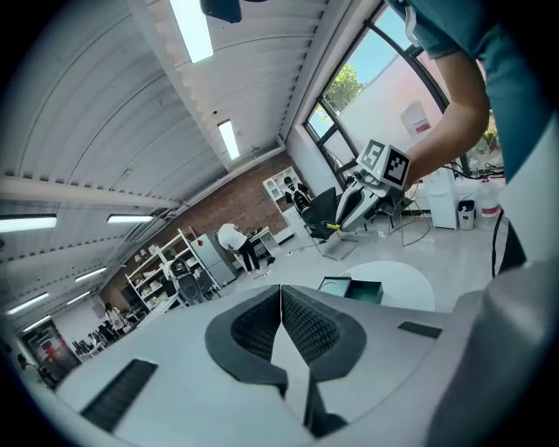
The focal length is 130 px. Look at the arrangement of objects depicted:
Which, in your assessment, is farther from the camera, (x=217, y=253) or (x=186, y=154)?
(x=217, y=253)

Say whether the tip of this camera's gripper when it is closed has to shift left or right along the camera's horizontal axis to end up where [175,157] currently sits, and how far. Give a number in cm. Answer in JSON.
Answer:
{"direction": "left", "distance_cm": 225.4}

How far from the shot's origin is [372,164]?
0.192m

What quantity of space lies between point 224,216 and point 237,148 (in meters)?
2.451

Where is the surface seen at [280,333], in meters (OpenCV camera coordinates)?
(0.005, 1.418, 1.353)

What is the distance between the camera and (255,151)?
170.54 inches

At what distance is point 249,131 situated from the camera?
9.996 ft

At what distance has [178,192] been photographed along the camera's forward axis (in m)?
3.590

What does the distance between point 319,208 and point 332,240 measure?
4.169ft

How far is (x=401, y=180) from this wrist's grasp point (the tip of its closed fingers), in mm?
243

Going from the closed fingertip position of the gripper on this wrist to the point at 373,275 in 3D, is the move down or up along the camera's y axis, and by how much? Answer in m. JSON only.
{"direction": "down", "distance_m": 0.256}

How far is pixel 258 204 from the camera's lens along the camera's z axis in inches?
181.80

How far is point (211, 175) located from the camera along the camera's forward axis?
4015 millimetres

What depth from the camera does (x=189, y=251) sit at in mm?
3938

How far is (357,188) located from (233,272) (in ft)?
14.478

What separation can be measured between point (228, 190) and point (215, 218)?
108.6 centimetres

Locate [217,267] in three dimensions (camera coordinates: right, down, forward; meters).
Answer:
(-1.929, 1.451, 3.738)

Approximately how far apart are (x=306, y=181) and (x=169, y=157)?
14.401 feet

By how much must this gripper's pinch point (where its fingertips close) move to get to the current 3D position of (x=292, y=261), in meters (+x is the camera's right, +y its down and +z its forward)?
(0.279, 0.939, 3.014)

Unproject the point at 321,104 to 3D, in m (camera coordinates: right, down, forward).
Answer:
(0.973, -2.741, 2.428)

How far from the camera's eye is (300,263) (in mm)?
2823

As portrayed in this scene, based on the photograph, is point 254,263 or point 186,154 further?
point 254,263

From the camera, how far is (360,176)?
0.234m

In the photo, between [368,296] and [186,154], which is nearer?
[368,296]

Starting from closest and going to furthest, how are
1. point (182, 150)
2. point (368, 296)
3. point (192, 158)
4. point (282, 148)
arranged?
point (368, 296) → point (182, 150) → point (192, 158) → point (282, 148)

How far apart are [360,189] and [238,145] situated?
3.992m

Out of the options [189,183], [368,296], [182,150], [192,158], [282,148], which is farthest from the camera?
[282,148]
